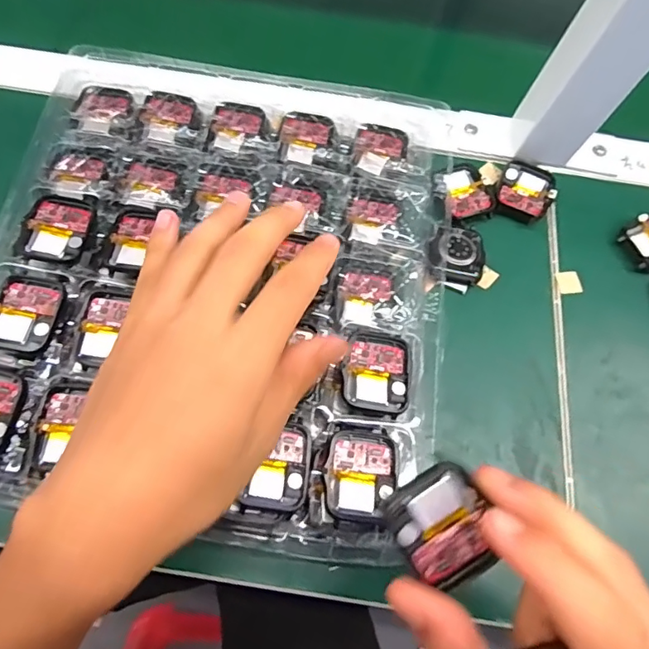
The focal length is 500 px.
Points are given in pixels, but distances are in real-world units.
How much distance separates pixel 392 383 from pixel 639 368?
6.92 inches

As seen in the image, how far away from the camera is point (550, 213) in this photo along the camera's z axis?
0.36 m

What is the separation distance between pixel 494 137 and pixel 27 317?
0.35m

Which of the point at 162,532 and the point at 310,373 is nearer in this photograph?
the point at 162,532

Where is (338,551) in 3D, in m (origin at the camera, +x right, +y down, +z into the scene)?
(0.006, 0.114, 0.256)

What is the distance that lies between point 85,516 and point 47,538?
0.02 m

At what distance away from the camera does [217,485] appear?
19.5cm

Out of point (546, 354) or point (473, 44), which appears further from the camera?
point (473, 44)

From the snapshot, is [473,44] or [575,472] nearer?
[575,472]

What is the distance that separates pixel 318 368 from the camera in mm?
224

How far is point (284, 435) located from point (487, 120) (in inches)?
11.52

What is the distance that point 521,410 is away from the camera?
31.4cm

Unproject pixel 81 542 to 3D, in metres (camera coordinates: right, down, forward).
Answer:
(-0.090, 0.080, 0.181)

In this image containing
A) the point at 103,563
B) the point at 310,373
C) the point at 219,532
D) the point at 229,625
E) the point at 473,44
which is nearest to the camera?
the point at 103,563

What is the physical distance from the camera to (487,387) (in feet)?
1.04

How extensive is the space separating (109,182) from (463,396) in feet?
0.85

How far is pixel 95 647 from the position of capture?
821 mm

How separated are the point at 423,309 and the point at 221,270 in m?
0.14

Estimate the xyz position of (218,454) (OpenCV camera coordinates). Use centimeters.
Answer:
(-4.1, 5.0, 19.1)

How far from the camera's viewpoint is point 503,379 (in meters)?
0.32

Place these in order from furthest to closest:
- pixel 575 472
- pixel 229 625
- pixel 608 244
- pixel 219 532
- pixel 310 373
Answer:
pixel 229 625 → pixel 608 244 → pixel 575 472 → pixel 219 532 → pixel 310 373

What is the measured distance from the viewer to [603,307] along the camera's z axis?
34.6cm

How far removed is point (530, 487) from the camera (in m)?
0.19
